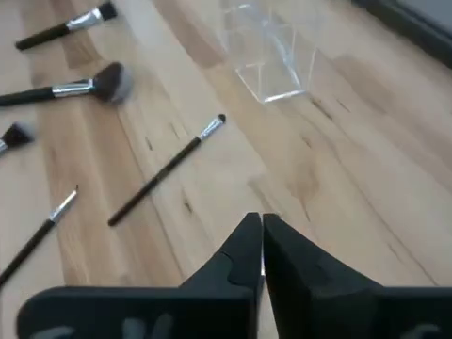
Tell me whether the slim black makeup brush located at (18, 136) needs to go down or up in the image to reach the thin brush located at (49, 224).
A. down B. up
A
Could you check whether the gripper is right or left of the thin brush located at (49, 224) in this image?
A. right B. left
A
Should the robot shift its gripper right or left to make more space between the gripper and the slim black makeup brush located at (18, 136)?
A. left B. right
B
